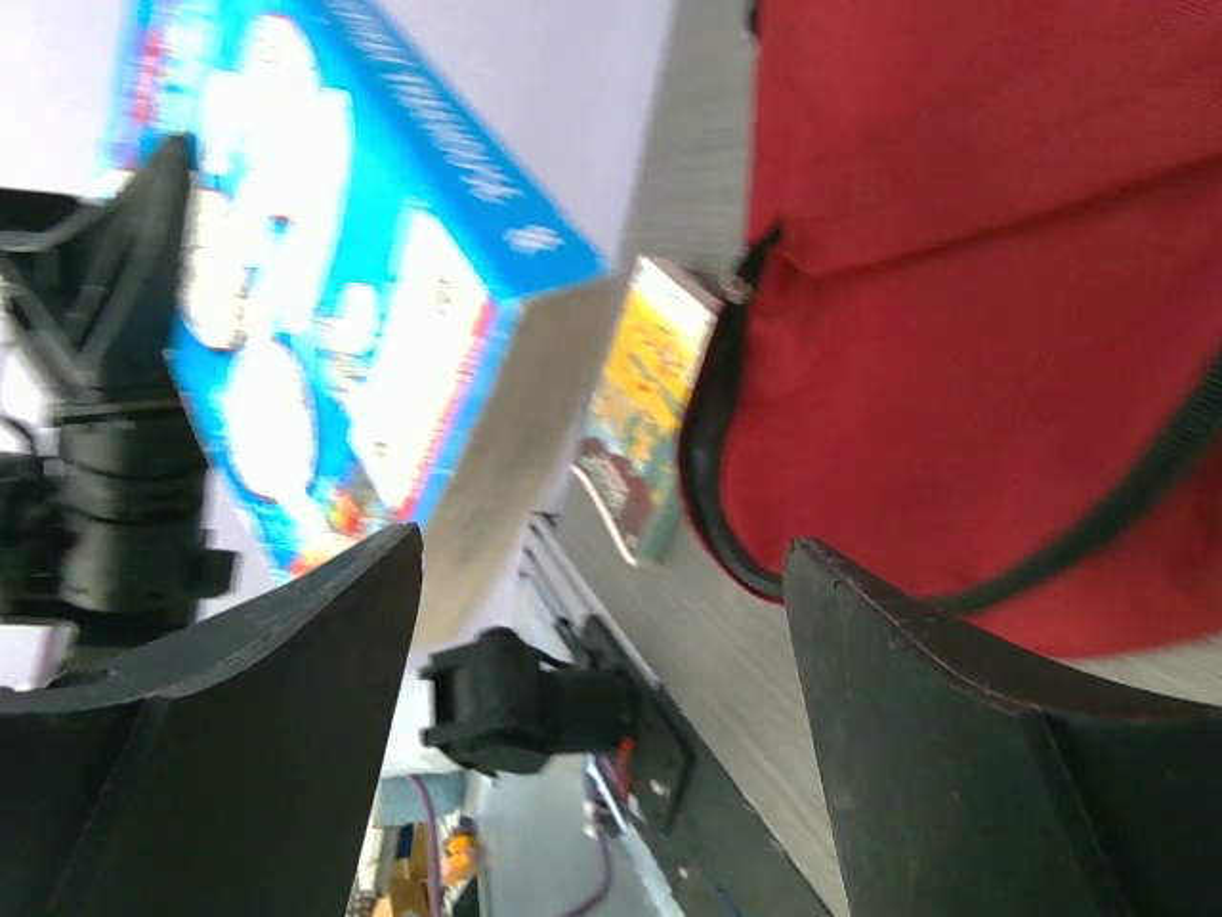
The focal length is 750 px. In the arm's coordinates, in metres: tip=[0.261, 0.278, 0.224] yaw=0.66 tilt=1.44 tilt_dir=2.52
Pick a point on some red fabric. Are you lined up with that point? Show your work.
Red fabric: pixel (986, 314)
Going straight down, the gripper lands at: (1170, 616)
Gap right in the image ≈ -0.035 m
Gap up in the image ≈ 0.123 m
Image right, in the arm's axes = (cos(yaw), sin(yaw)) = (cos(0.66), sin(0.66)) = (0.790, 0.613)
Image up, in the arm's axes = (-sin(yaw), cos(yaw)) = (-0.613, 0.790)
Move = gap right * image right + gap up * image up = -0.035 * (0.790, 0.613) + 0.123 * (-0.613, 0.790) = (-0.103, 0.076) m
New position = tip + move = (0.261, 0.278) + (-0.103, 0.076) = (0.158, 0.354) m
Distance to move = sqrt((-0.103)^2 + 0.076^2) = 0.128 m
Lined up (within 0.02 m)? 0.128 >= 0.02, so no
